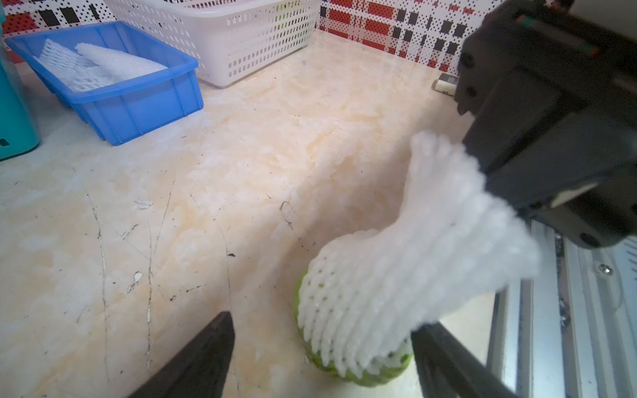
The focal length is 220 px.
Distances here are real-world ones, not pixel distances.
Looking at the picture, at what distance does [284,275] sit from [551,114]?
17.7 cm

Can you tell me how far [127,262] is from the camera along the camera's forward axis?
18.0cm

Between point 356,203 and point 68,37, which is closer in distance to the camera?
point 356,203

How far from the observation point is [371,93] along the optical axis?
1.322ft

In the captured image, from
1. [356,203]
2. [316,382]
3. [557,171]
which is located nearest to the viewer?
[557,171]

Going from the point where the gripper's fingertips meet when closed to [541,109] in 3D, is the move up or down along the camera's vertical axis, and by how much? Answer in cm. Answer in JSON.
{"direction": "up", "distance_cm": 7.9}

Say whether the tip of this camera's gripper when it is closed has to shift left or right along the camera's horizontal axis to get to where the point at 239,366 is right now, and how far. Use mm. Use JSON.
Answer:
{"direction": "left", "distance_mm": 54}

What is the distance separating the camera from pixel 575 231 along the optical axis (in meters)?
0.110

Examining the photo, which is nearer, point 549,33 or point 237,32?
point 549,33

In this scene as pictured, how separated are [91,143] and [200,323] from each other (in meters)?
0.252

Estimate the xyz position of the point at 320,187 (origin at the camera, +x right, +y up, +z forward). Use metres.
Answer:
(-0.002, 0.009, 0.249)

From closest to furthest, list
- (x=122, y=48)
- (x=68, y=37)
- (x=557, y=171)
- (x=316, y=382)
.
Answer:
(x=557, y=171) < (x=316, y=382) < (x=68, y=37) < (x=122, y=48)

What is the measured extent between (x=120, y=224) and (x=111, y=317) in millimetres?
78

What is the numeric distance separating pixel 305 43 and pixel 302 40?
18 millimetres

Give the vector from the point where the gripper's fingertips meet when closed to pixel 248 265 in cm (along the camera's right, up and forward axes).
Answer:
(-6.1, -0.4, 9.1)

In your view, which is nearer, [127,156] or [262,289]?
[262,289]

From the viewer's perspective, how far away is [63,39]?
302mm

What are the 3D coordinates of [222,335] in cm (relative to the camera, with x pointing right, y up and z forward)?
(-3.8, -5.0, 8.5)

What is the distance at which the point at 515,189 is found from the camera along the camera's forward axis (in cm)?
7.9

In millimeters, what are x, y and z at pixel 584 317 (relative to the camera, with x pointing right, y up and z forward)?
(217, -94, 185)

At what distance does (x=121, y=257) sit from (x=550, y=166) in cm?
26.7

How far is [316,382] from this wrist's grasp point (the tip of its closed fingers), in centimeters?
7.8

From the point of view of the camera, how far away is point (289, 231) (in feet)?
0.694

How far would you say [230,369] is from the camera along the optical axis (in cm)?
14.3

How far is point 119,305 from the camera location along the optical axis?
6.30 inches

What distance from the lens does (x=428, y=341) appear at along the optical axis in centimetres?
8.1

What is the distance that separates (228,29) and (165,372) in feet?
1.183
